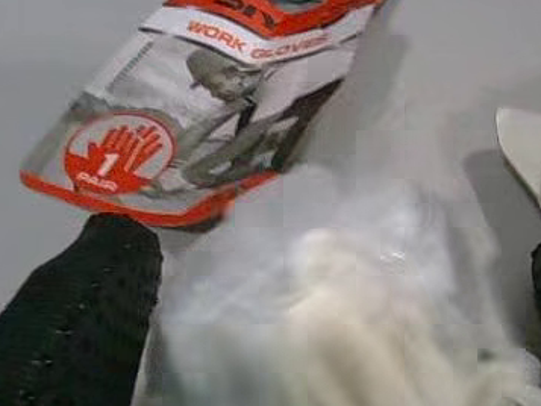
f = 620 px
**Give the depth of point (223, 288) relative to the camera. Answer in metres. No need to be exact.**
roughly 0.09 metres

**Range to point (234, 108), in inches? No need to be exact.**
roughly 5 inches

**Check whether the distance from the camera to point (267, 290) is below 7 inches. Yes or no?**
yes

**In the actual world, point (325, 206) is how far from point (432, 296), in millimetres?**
roughly 22 millimetres

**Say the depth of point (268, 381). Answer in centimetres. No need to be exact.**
roughly 8 centimetres

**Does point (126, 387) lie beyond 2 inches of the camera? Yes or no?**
yes

